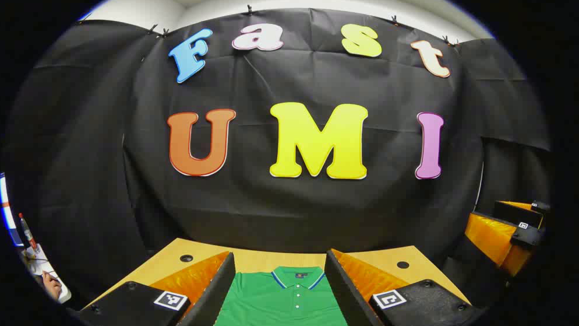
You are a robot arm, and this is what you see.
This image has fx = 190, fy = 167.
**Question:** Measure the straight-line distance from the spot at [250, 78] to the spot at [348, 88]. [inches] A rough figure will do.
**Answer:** roughly 15 inches

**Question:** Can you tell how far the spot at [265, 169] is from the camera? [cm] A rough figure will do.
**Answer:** roughly 65 centimetres

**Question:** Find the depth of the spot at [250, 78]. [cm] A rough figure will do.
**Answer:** roughly 68 centimetres

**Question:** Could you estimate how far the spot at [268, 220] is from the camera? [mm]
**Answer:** roughly 644 millimetres

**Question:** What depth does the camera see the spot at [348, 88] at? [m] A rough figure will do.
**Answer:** roughly 0.63 metres

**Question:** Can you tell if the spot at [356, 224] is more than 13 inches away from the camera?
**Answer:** yes

